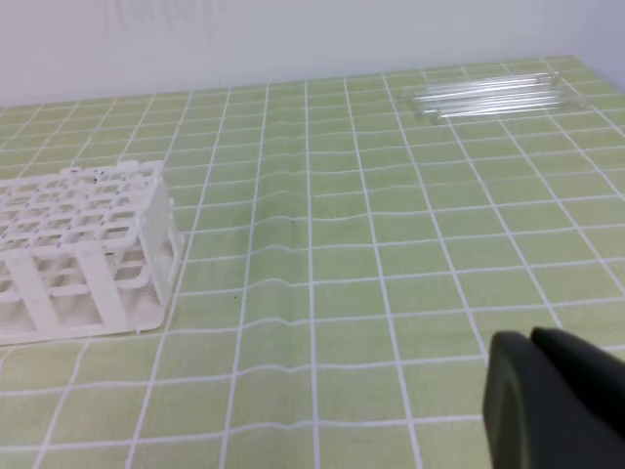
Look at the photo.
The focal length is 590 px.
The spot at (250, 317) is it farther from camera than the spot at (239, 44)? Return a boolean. false
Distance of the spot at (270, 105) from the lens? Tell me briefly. The camera is 66.0 cm from the spot at (270, 105).
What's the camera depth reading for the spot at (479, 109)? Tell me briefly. Estimated at 58.5 cm.
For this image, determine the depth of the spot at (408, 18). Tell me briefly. About 67.9 cm from the camera.
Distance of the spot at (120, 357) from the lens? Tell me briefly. It's 34.4 cm away.
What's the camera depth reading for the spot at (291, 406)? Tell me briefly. Approximately 30.2 cm.
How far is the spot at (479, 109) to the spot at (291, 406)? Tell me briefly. I'd say 40.0 cm.
